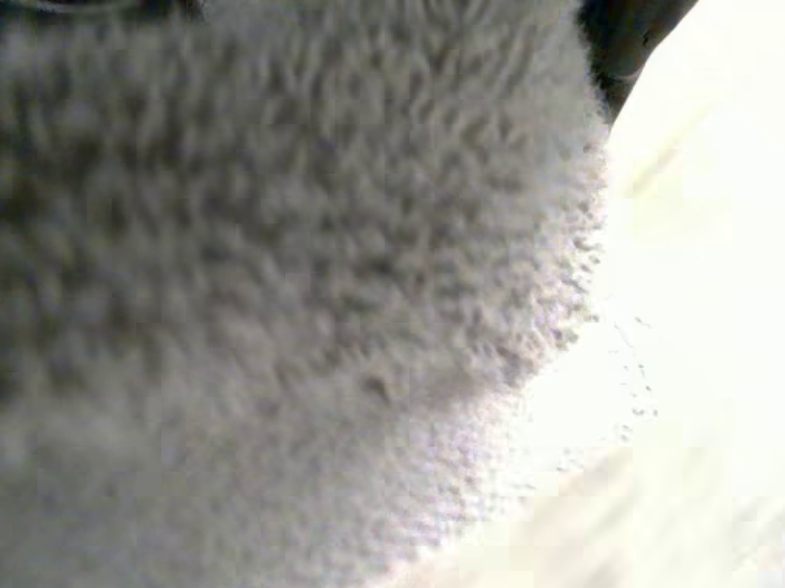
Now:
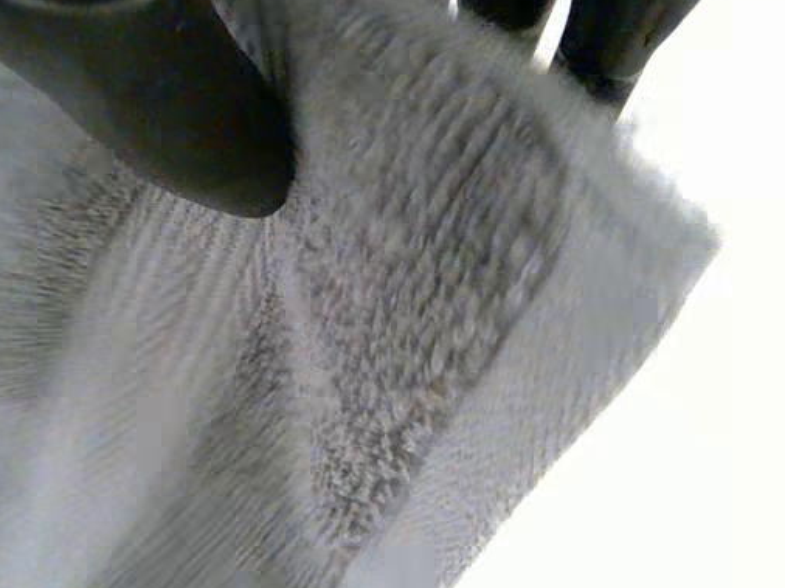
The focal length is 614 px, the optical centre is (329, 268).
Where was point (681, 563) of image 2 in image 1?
out of view
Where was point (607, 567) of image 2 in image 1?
out of view
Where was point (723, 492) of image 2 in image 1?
out of view
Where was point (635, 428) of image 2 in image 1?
out of view
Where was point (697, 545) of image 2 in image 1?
out of view
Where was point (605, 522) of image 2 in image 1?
out of view
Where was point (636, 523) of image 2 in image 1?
out of view
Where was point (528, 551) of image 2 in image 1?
out of view
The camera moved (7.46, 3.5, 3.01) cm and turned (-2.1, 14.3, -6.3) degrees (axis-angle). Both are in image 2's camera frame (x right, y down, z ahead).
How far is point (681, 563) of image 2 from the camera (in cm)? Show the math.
Match in image 1: out of view, so can't triangulate
Estimated depth: about 43.6 cm
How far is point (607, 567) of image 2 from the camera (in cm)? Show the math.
Match in image 1: out of view, so can't triangulate
Estimated depth: about 44.0 cm
